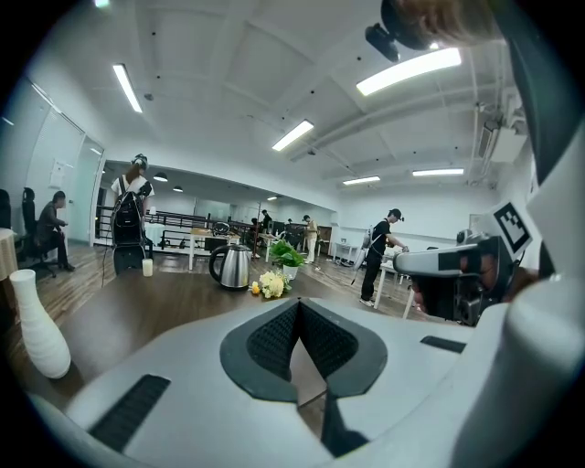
(1) What's the range from the camera to pixel column 300, row 155 in m?
Solution: 3.81
(2) What distance separates pixel column 329, row 279 from the camera in m?
Solution: 3.14
(3) What's the camera-distance offset of pixel column 292, row 145 beyond pixel column 183, row 264 in m?
Solution: 1.22
(4) How much extra distance from the camera does pixel column 319, row 173 have compared with pixel column 383, row 293 in m?
Solution: 2.44
(5) Tell me the distance from the viewpoint to pixel column 409, row 199. Answer in m.
Solution: 3.77
(6) Pixel column 300, row 155 to pixel column 292, row 145, how far in m?
Solution: 0.40
